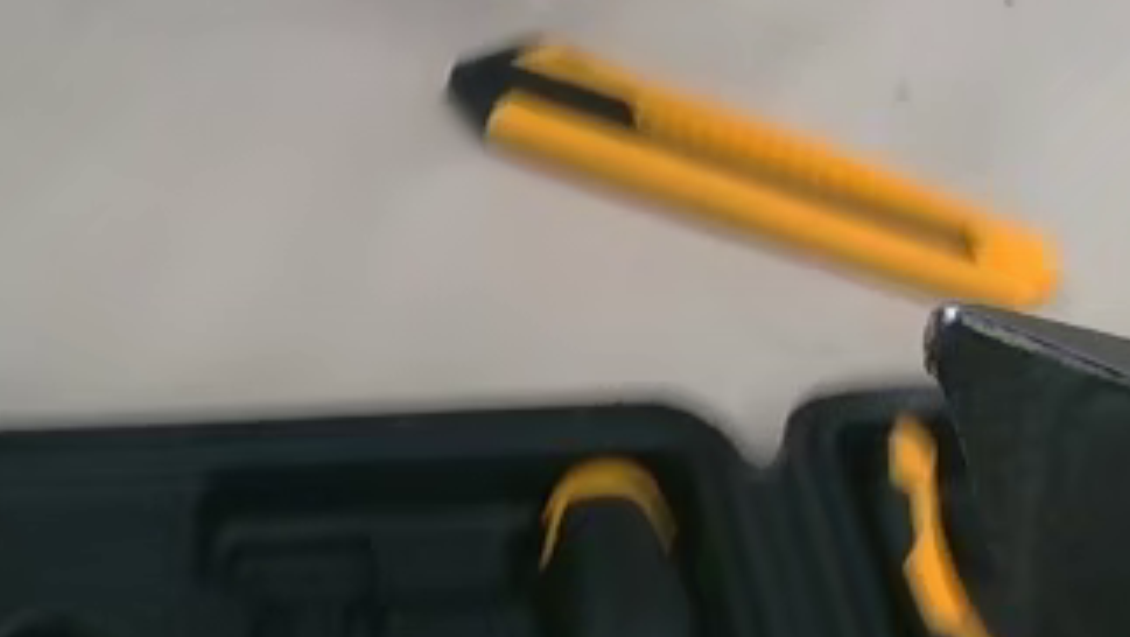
Query: Which of these two is further from the camera: the yellow tester pen near <554, 106>, the screwdriver near <617, 614>?
Result: the yellow tester pen
Query: Whats the length of the yellow tester pen near <554, 106>
Result: 5.7 in
